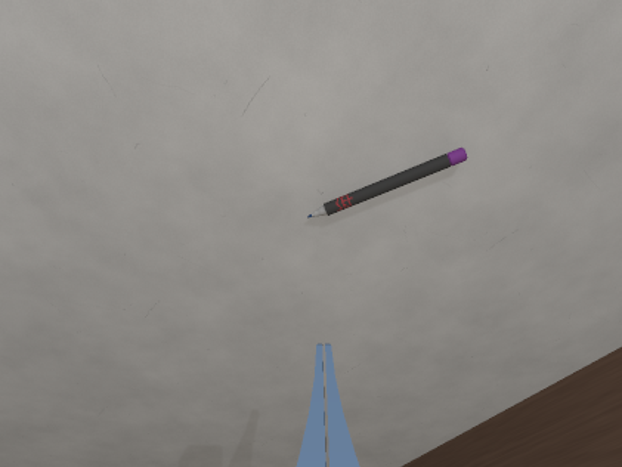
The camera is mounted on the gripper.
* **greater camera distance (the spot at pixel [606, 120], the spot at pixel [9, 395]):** the spot at pixel [9, 395]
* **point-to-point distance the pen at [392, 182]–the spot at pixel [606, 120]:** 4.8 in
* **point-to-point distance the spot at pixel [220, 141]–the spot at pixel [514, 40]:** 6.1 in
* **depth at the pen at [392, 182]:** 8.6 in
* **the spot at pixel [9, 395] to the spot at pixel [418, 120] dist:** 17.4 in
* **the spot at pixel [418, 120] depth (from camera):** 8.0 in
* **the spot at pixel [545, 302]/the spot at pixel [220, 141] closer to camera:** the spot at pixel [220, 141]
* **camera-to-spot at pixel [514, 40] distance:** 7.0 in
